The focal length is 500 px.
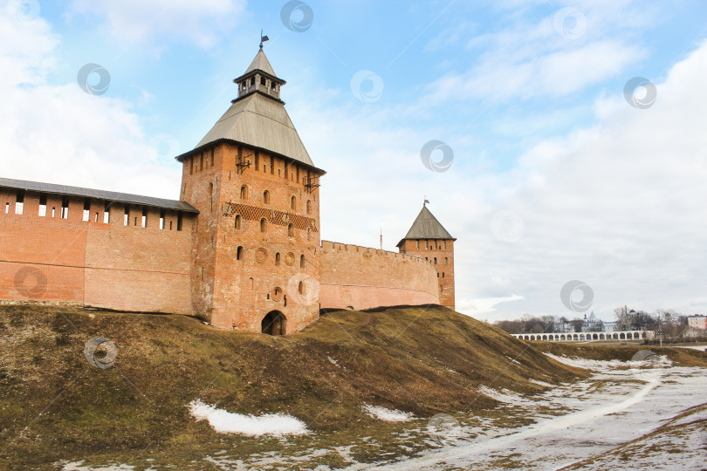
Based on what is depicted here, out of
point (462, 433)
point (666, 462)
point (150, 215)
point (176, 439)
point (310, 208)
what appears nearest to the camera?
point (666, 462)

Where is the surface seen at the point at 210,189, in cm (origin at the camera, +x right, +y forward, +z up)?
(-891, 3092, 286)

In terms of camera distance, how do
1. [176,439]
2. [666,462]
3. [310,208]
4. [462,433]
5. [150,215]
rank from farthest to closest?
[310,208] → [150,215] → [462,433] → [176,439] → [666,462]

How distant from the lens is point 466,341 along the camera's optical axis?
40344 millimetres

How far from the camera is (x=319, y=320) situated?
34.5 metres

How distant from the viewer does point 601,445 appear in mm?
17156

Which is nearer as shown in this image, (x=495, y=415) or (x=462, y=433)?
(x=462, y=433)

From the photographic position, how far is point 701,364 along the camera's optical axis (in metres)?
59.9

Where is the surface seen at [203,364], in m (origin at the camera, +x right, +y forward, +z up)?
(-6.67, 22.08, -5.74)

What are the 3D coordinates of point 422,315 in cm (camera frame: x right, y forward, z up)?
(616, 4400, -709)

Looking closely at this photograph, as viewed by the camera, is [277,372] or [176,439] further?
[277,372]

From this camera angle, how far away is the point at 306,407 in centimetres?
2084

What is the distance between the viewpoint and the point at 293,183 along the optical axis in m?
34.6

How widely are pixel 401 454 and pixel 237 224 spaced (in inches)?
729

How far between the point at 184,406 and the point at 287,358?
6902 mm

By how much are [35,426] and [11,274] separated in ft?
39.6

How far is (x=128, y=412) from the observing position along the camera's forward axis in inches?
684

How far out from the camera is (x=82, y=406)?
1700 centimetres

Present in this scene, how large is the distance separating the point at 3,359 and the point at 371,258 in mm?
30484

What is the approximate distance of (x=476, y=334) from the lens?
43594 mm

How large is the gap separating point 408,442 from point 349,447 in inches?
88.8

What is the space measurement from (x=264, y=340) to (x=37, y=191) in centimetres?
1409

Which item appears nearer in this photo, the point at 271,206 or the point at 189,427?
the point at 189,427
